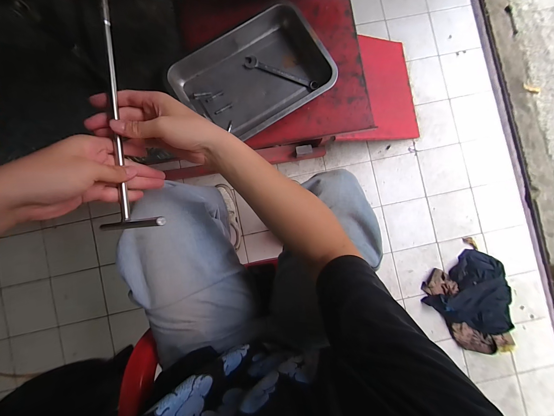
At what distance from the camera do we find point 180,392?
0.278 meters

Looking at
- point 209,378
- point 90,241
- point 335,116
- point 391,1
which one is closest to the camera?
point 209,378

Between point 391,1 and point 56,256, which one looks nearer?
point 56,256

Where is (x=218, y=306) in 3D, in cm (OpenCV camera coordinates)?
(-11.5, 19.3, 47.3)

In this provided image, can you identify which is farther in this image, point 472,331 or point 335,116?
point 472,331

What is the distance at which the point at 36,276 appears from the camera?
1.023m

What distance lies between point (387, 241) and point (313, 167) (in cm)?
45.4

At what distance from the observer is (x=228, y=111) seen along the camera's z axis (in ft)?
1.701

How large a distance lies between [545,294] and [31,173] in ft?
5.607

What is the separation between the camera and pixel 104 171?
0.268m

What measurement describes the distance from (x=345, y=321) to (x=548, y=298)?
1.407m

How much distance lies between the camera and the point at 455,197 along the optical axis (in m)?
1.075

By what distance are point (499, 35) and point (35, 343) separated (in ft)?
8.254

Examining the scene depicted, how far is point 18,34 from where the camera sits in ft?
1.685

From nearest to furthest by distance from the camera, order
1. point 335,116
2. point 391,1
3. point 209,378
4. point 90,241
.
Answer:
point 209,378, point 335,116, point 90,241, point 391,1

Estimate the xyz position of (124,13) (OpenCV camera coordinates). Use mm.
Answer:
(-311, -397, 495)

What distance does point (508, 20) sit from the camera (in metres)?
1.178

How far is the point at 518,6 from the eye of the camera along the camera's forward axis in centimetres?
118.3

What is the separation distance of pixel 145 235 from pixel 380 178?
0.937 meters

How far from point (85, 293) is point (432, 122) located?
64.85 inches

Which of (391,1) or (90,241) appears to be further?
(391,1)

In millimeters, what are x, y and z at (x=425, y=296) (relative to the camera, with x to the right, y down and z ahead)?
(632, 378, 1030)

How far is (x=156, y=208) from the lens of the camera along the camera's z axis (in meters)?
0.443
